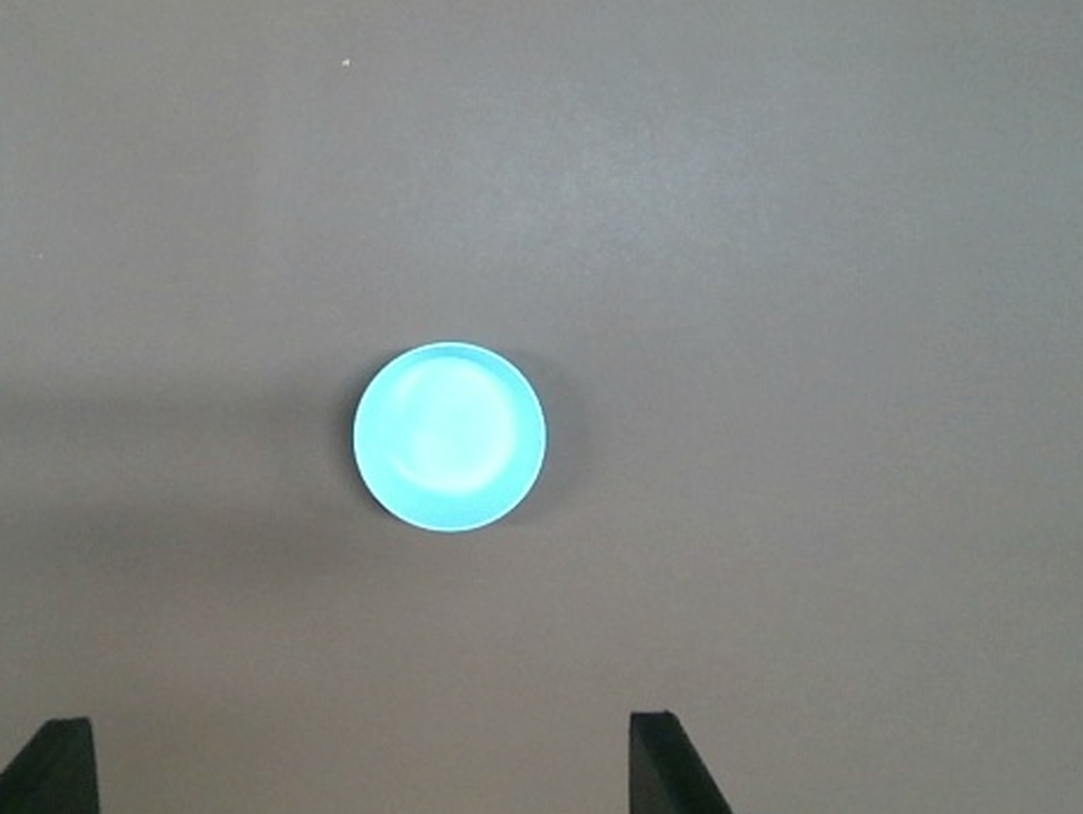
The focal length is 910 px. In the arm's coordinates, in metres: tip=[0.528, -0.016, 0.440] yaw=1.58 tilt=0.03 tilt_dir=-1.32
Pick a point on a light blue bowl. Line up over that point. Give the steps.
Light blue bowl: at (451, 432)
Where the gripper would land: (422, 407)
Gap right in the picture ~ 0.019 m
Gap up in the picture ~ -0.017 m
Picture right, in the arm's axes = (cos(yaw), sin(yaw)) = (cos(1.58), sin(1.58)) = (-0.009, 1.000)
Picture up, in the arm's axes = (-sin(yaw), cos(yaw)) = (-1.000, -0.009)
Move = gap right * picture right + gap up * picture up = 0.019 * (-0.009, 1.000) + (-0.017) * (-1.000, -0.009) = (0.017, 0.019) m
Target = tip + move = (0.528, -0.016) + (0.017, 0.019) = (0.545, 0.003) m
Length of the move = sqrt(0.017**2 + 0.019**2) = 0.025 m
Lined up before the move (within 0.02 m)? 0.025 >= 0.02, so no
